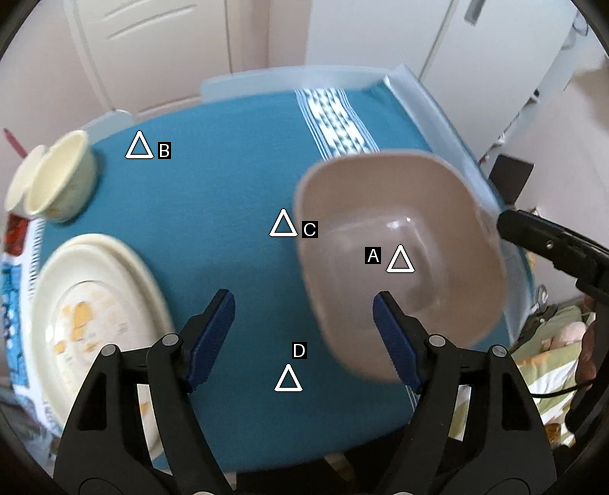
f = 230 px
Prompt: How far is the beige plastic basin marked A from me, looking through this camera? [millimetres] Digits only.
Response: 204

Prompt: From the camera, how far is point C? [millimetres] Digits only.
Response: 240

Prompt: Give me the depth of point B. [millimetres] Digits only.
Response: 240

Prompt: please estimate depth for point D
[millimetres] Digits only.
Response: 182

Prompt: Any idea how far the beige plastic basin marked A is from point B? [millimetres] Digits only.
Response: 352

